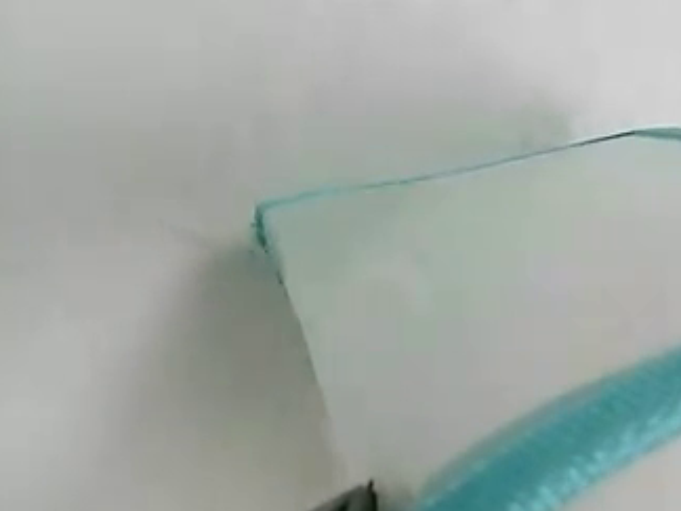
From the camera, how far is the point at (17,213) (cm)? Looks like 35.3 cm.
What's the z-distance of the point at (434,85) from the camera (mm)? I'd estimate 339 mm.
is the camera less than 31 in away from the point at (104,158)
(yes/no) yes
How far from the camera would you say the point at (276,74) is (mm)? 350 mm.
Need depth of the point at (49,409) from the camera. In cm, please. Roughly 33.8 cm from the viewpoint.
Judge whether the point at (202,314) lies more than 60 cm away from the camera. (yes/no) no
